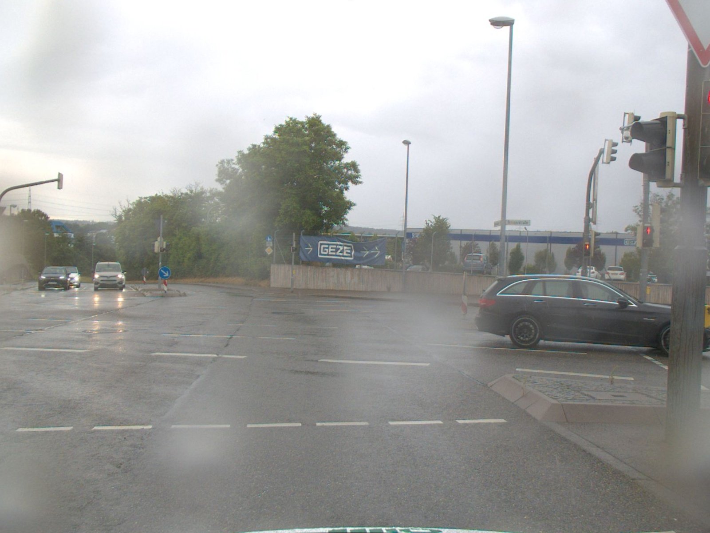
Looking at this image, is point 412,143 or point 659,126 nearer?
point 659,126

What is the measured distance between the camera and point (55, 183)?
41.3 metres

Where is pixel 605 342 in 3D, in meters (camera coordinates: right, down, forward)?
(4.97, 1.43, 14.28)

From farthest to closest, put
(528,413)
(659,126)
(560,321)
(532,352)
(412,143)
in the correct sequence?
(412,143), (560,321), (532,352), (528,413), (659,126)

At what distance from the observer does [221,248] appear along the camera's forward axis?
70060 millimetres

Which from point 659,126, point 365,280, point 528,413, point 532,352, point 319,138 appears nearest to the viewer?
point 659,126

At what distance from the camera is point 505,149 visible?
2004 centimetres

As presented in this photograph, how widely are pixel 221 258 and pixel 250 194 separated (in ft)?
46.8

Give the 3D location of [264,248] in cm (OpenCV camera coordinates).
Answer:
(-662, -128, 5233)

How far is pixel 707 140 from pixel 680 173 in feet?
1.18

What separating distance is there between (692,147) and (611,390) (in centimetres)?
314

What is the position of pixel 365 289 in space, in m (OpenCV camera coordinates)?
(0.63, 1.26, 41.57)

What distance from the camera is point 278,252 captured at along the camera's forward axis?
48.2m

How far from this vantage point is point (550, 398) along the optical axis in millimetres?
7746

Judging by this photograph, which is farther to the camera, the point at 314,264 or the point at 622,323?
the point at 314,264

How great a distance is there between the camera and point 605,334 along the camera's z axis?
46.6ft

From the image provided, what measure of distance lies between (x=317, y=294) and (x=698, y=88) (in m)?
32.0

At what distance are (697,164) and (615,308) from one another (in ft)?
27.2

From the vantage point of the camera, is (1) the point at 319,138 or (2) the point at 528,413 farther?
(1) the point at 319,138

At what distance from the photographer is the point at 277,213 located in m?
51.9

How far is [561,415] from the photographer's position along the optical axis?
739cm

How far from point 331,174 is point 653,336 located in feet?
122

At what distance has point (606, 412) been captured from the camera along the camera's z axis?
7.44 m
